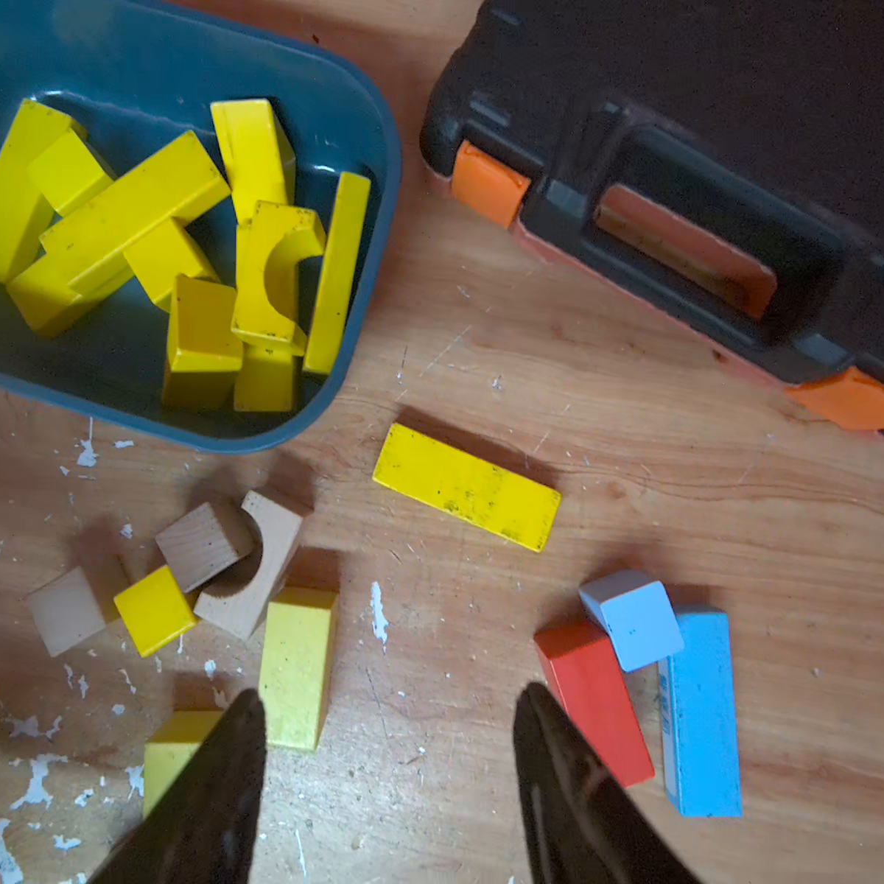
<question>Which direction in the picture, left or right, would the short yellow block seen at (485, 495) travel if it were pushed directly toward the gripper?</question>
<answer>Left</answer>
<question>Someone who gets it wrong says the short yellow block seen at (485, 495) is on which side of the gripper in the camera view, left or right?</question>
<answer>Left</answer>
